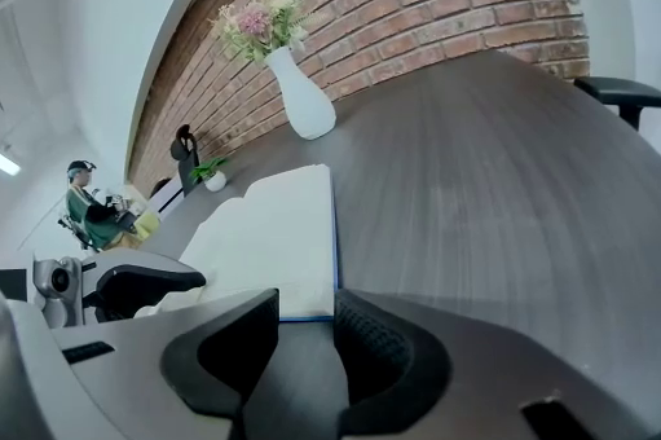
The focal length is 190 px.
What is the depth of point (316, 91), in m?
0.38
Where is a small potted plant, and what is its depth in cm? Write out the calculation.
Position in the image: (208, 171)
Edges: (190, 174), (223, 174)
Apparent size = 223 - 190 = 33 px
Real size ≈ 9.1 cm
Distance from the camera = focal length · real size / apparent size = 190 · 9.1 / 33 = 52.4 cm
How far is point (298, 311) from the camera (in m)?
0.13
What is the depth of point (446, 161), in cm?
16.6
